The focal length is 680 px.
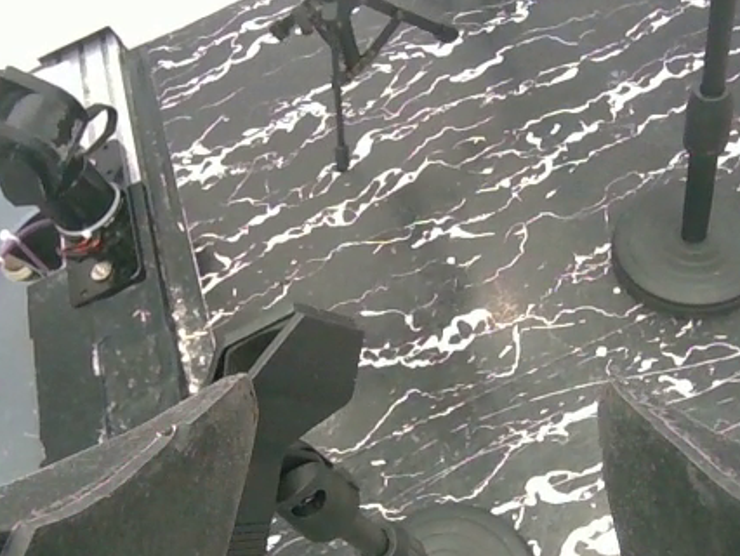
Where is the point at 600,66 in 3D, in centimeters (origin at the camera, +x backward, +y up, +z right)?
(-58.6, 18.5, 20.2)

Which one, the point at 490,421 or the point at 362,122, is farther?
the point at 362,122

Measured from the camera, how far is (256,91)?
713 millimetres

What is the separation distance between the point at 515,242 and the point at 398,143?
0.517ft

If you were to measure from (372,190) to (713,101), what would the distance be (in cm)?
30.2

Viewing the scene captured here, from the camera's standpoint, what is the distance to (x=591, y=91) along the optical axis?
22.56 inches

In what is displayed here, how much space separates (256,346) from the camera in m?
0.163

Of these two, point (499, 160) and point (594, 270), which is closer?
point (594, 270)

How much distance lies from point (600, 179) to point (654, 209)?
0.197ft

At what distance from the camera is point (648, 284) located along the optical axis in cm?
44.2

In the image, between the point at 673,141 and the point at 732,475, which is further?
the point at 673,141

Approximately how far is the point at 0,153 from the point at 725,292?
54.2cm

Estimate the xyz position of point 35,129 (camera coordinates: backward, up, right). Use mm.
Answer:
(-561, 116, -261)

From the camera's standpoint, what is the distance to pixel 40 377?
587 millimetres

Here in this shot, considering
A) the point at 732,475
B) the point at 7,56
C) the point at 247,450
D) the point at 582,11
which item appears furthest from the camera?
the point at 7,56

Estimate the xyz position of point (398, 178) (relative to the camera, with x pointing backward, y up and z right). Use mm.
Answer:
(-585, 85, 26)

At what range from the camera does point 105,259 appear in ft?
2.086

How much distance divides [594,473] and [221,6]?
26.94 inches

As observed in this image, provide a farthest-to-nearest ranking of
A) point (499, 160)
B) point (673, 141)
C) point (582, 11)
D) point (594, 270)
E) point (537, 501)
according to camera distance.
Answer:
point (582, 11)
point (499, 160)
point (673, 141)
point (594, 270)
point (537, 501)

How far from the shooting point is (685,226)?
435 millimetres

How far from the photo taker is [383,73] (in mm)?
667

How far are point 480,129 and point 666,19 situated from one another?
19.8 centimetres

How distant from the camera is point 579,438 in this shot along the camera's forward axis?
0.415 m
